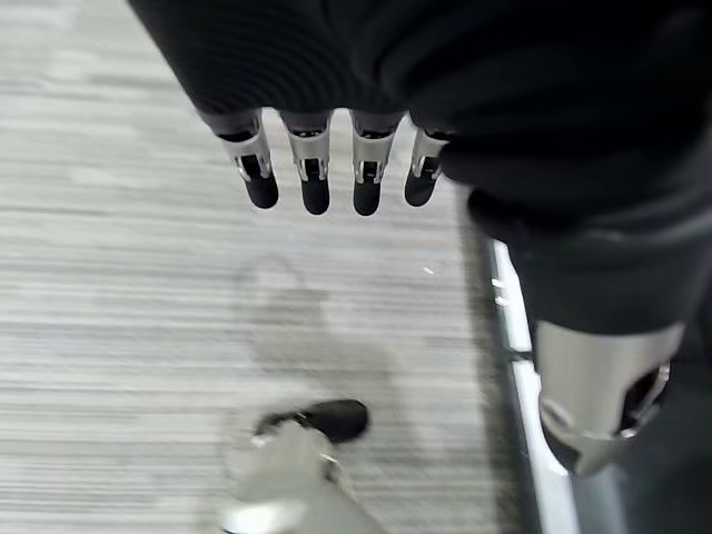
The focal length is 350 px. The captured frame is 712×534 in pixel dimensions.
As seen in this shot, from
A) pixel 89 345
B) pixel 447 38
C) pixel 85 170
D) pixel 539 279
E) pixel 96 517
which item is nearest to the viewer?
pixel 447 38

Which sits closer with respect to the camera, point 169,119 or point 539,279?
point 539,279

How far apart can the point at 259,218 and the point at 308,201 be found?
20.45 inches

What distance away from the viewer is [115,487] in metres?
0.531

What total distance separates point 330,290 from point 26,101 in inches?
30.05

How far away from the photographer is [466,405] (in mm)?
626

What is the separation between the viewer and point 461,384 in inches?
25.05

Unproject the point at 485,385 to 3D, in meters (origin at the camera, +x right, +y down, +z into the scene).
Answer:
(0.228, 0.182, 0.641)

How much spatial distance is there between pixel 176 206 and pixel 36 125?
353mm

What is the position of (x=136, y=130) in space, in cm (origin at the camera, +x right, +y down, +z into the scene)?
(-47.1, -32.7, 72.4)

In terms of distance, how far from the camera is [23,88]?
2.391 ft

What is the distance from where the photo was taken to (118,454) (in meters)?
0.545

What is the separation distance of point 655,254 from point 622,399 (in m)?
0.046

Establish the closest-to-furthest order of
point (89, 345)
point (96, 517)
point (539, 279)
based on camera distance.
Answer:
1. point (539, 279)
2. point (96, 517)
3. point (89, 345)

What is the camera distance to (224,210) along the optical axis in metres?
0.687

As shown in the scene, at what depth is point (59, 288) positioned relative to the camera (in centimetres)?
60.8

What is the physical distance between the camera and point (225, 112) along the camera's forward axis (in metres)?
0.094

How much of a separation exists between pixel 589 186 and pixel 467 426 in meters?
0.635

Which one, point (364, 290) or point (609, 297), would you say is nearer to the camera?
point (609, 297)

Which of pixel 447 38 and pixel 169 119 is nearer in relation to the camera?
pixel 447 38

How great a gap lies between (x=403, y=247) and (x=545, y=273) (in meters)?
0.640

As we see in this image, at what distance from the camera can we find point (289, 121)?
0.140 meters

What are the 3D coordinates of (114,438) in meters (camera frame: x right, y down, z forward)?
(-0.393, 0.240, 0.550)
